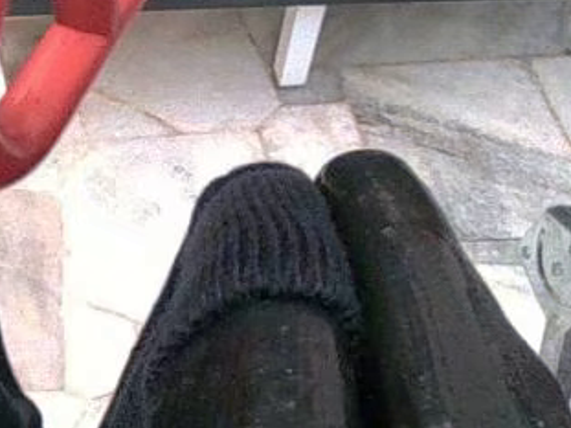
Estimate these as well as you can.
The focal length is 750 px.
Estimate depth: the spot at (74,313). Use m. 0.787
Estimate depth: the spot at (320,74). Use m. 1.038
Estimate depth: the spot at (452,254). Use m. 0.076
